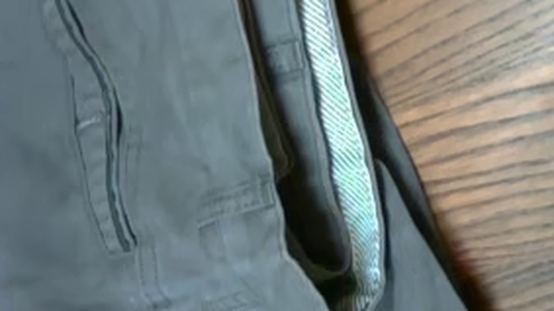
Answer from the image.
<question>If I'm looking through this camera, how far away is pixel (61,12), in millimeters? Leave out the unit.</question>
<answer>336</answer>
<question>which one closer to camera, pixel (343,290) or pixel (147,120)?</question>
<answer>pixel (343,290)</answer>
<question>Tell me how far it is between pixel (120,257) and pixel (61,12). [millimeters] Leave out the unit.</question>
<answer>126</answer>
